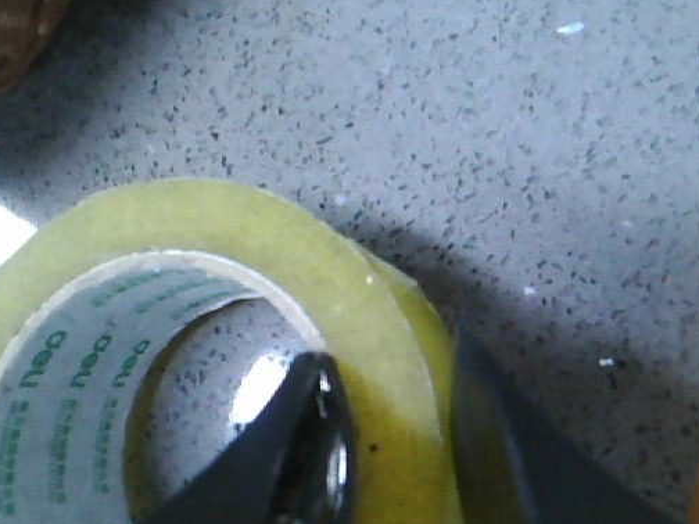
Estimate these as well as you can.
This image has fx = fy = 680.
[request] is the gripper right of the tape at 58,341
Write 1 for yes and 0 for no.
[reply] 1
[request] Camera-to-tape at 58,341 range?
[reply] 135 mm.
